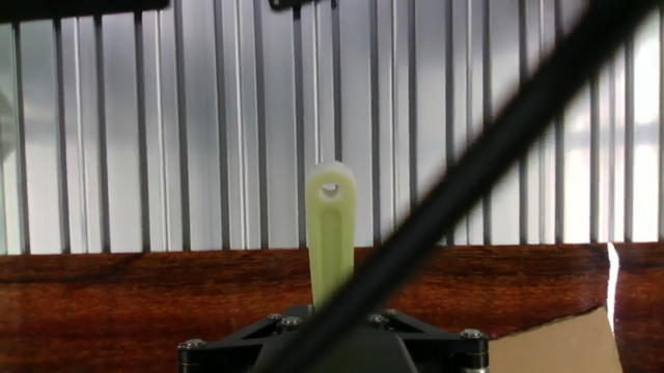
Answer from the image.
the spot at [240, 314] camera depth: 48.7 cm.
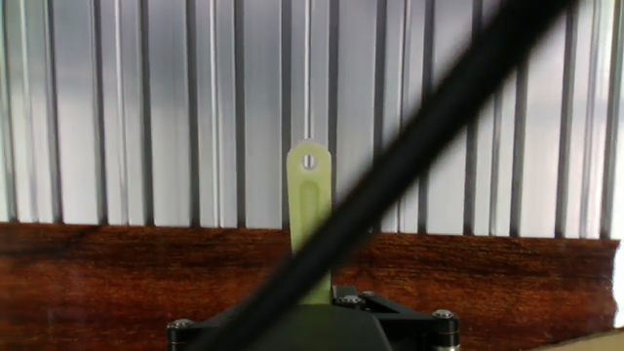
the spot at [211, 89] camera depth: 38.8 cm.
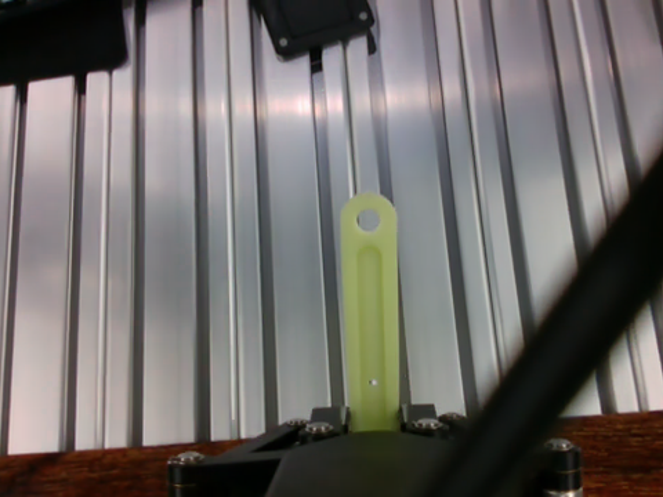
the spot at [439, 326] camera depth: 37.7 cm.
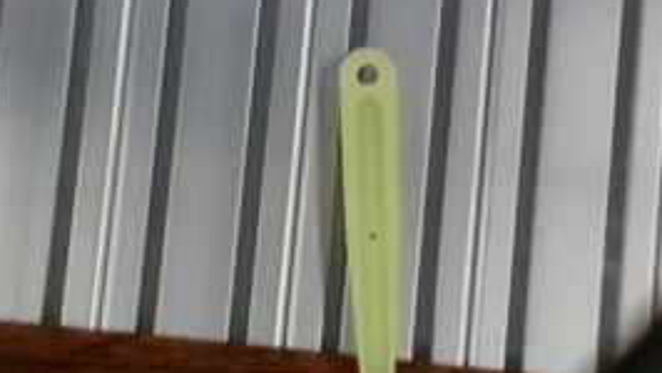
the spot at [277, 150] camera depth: 48.7 cm.
